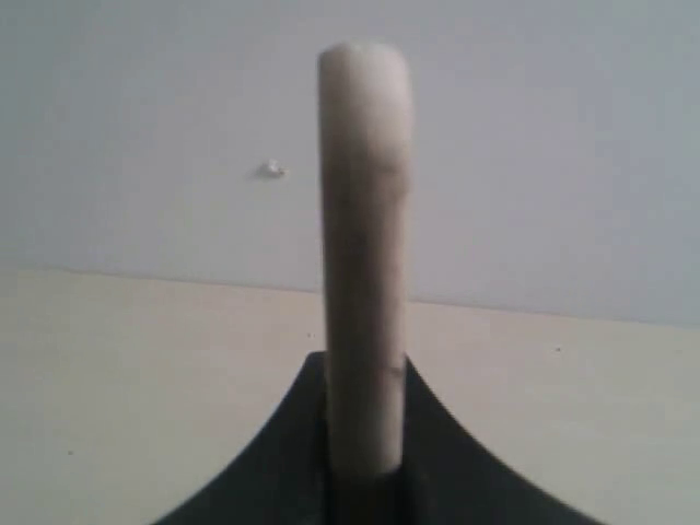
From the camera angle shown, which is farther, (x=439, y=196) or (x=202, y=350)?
(x=439, y=196)

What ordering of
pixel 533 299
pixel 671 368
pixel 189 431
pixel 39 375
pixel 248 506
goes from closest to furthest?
pixel 248 506 → pixel 189 431 → pixel 39 375 → pixel 671 368 → pixel 533 299

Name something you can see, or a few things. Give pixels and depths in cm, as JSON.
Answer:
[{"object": "paint brush", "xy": [365, 219], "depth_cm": 6.4}]

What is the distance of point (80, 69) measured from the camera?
1.513ft

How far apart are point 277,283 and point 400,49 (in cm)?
25.1

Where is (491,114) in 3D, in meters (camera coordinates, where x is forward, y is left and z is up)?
(0.462, -0.122, 0.109)

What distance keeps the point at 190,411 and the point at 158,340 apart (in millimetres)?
94

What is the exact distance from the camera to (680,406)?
426mm

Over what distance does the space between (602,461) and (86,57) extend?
0.503 meters

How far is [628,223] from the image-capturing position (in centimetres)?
50.0

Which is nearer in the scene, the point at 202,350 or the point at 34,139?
the point at 202,350

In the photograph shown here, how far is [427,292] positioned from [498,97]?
0.647 ft

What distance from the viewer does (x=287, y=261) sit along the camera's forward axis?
20.98 inches

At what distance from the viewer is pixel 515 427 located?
1.288 ft

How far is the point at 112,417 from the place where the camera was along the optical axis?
1.231ft

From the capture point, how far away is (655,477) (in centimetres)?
36.0

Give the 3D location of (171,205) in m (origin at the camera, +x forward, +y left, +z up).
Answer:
(0.512, 0.168, 0.035)

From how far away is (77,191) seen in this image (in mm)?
511
